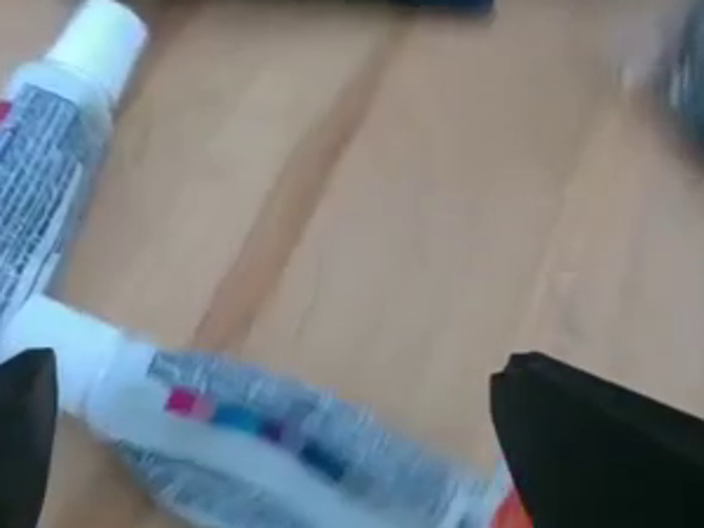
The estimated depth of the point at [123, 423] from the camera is 12.7 cm.
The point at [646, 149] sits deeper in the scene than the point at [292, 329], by 3.7 cm.
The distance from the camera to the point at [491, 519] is 14.0 cm.
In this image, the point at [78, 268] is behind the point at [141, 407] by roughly 2.1 cm.
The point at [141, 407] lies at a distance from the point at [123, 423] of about 0.4 cm.
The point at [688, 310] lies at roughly 17.2 cm from the camera.
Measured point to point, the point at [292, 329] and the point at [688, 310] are 8.2 cm apart.
